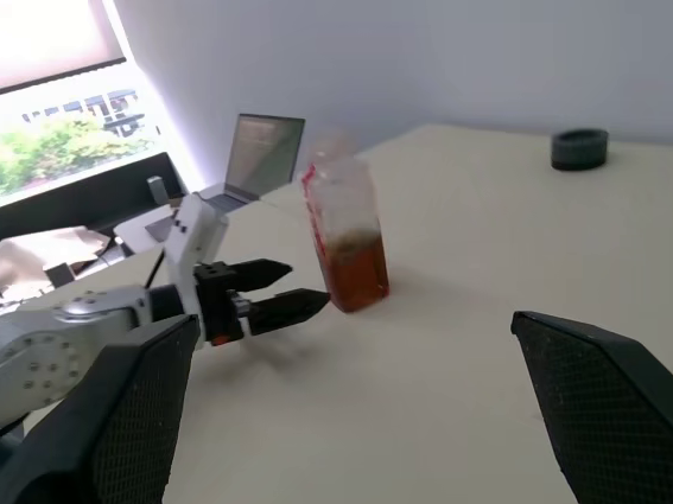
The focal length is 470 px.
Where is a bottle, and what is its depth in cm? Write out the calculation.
Location: (344, 238)
Opposite edges: (312, 235), (379, 221)
Size in pixels = √((379 - 312)² + (235 - 221)²) = 68 px
Real size ≈ 6.1 cm
Distance = focal length × real size / size in pixels = 470 × 6.1 / 68 = 42.2 cm
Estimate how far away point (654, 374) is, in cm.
6.8
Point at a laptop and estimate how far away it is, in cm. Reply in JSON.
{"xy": [262, 148], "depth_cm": 118.8}
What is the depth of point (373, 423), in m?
0.328
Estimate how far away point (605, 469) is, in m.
0.071
